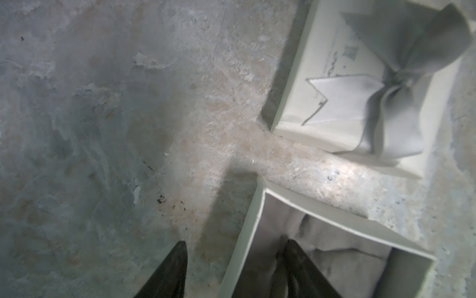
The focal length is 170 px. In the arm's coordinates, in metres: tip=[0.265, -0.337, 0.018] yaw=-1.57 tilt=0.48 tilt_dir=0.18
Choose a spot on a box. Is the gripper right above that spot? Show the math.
Box: pixel (333, 53)
Where the gripper would land: (236, 237)
Offset right in the picture ≈ 0.053 m
Offset up in the picture ≈ 0.100 m
Picture right, in the arm's axes = (cos(yaw), sin(yaw)) = (cos(-1.57), sin(-1.57)) = (0.001, -1.000)
Picture up, in the arm's axes = (-sin(yaw), cos(yaw)) = (1.000, 0.001)
Move = offset right × picture right + offset up × picture up = 0.053 × (0.001, -1.000) + 0.100 × (1.000, 0.001) = (0.100, -0.053) m
Goal = tip + move = (0.265, -0.337) + (0.100, -0.053) = (0.365, -0.390) m
Length of the move = √(0.100² + (-0.053)²) = 0.113 m
Lined up (within 0.02 m)? 0.113 ≥ 0.02, so no
